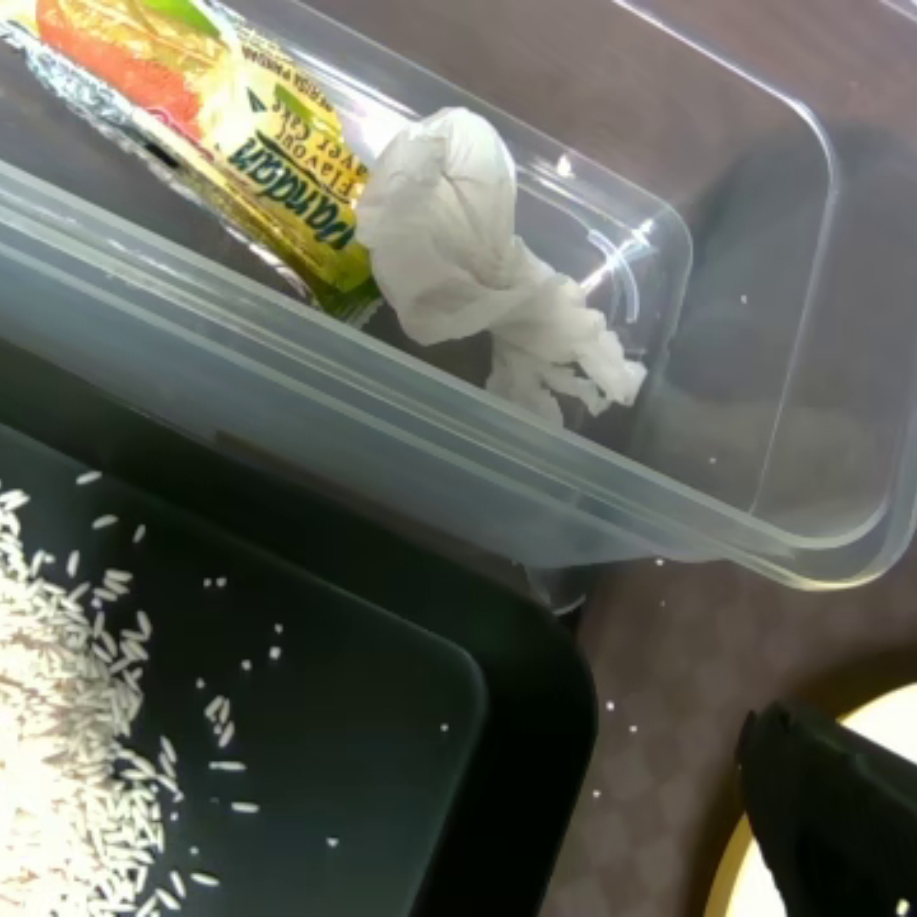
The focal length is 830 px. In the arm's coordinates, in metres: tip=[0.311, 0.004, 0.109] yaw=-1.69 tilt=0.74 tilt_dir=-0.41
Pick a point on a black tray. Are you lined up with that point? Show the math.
Black tray: at (416, 650)
Going straight down, the gripper lands at: (227, 708)
Gap right in the image ≈ 0.050 m
Gap up in the image ≈ 0.015 m
Image right, in the arm's axes = (cos(yaw), sin(yaw)) = (cos(-1.69), sin(-1.69)) = (-0.119, -0.993)
Image up, in the arm's axes = (-sin(yaw), cos(yaw)) = (0.993, -0.119)
Move = gap right × image right + gap up × image up = 0.050 × (-0.119, -0.993) + 0.015 × (0.993, -0.119) = (0.009, -0.051) m
Goal = tip + move = (0.311, 0.004) + (0.009, -0.051) = (0.320, -0.047) m
Length of the move = √(0.009² + (-0.051)²) = 0.052 m
Lined up (within 0.02 m)? 0.052 ≥ 0.02, so no
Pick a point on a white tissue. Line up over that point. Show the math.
White tissue: at (462, 278)
Going straight down, the gripper lands at: (227, 708)
Gap right in the image ≈ 0.045 m
Gap up in the image ≈ 0.098 m
Image right, in the arm's axes = (cos(yaw), sin(yaw)) = (cos(-1.69), sin(-1.69)) = (-0.119, -0.993)
Image up, in the arm's axes = (-sin(yaw), cos(yaw)) = (0.993, -0.119)
Move = gap right × image right + gap up × image up = 0.045 × (-0.119, -0.993) + 0.098 × (0.993, -0.119) = (0.092, -0.056) m
Goal = tip + move = (0.311, 0.004) + (0.092, -0.056) = (0.403, -0.052) m
Length of the move = √(0.092² + (-0.056)²) = 0.108 m
Lined up before moving (within 0.02 m)? 0.108 ≥ 0.02, so no
